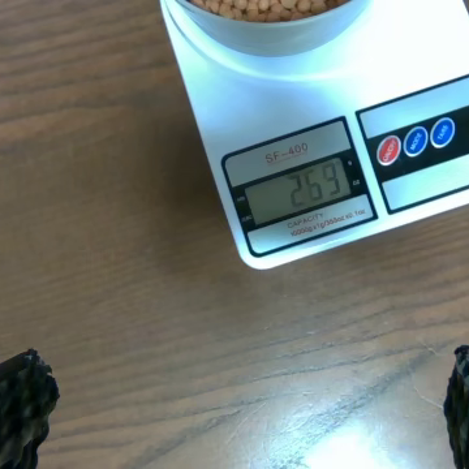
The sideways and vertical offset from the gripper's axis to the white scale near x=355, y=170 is 53 millimeters to the right and 7 millimeters up.
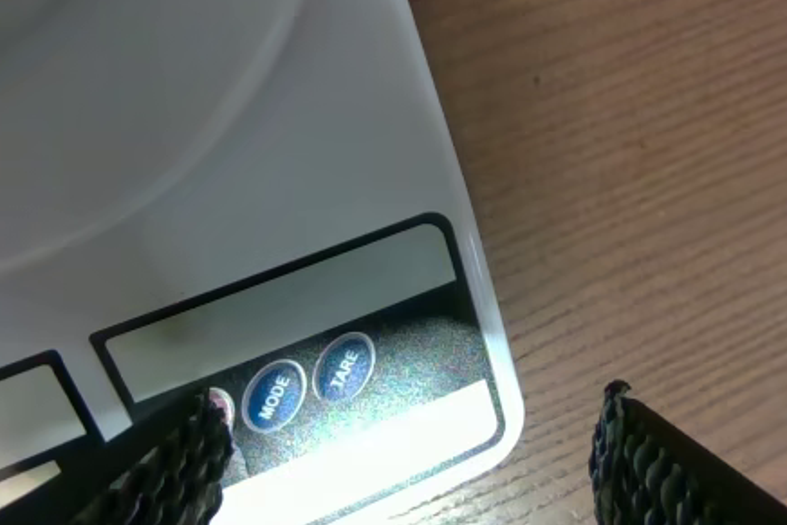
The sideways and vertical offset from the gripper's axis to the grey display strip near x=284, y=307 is 23 millimeters to the left and 10 millimeters up.
